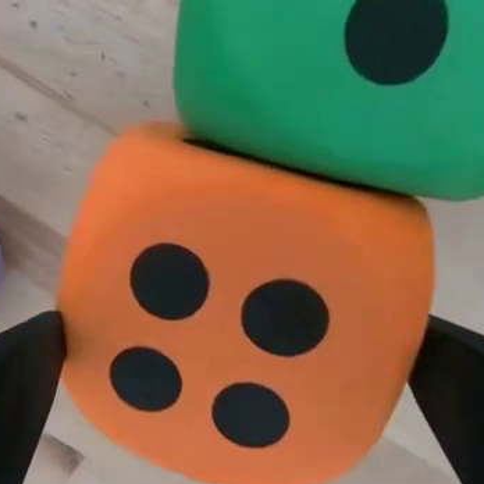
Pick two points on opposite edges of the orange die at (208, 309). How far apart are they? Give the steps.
Real span ≈ 7.2 cm
Opposite edges: (64, 265), (407, 370)
Span in pixels = √((407 - 64)² + (370 - 265)²) = 359 px
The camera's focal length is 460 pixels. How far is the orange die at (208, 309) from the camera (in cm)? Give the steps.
Distance from the camera = focal length × real span / span in pixels = 460 × 7.2 / 359 = 9.2 cm
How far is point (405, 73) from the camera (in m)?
0.07
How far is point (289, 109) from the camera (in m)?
0.07
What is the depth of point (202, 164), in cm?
8.4
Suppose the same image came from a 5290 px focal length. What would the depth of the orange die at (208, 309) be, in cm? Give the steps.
Distance from the camera = focal length × real span / span in pixels = 5290 × 7.2 / 359 = 106.1 cm
